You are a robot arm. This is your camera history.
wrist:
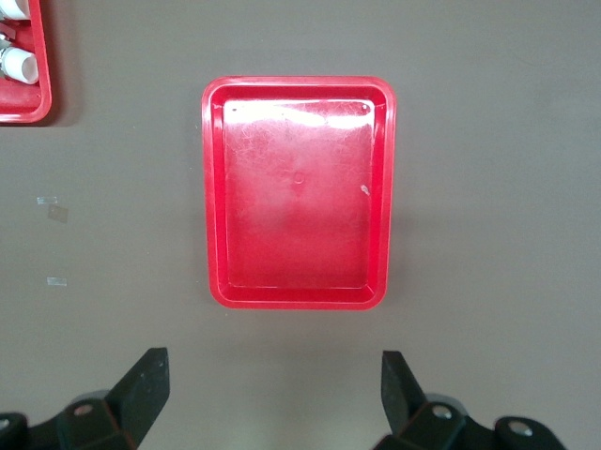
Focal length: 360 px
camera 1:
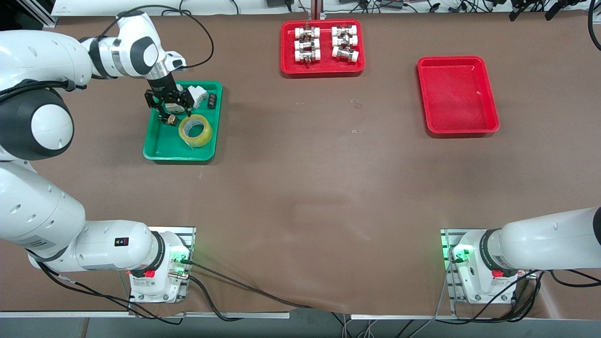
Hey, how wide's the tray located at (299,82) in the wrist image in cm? 26.2
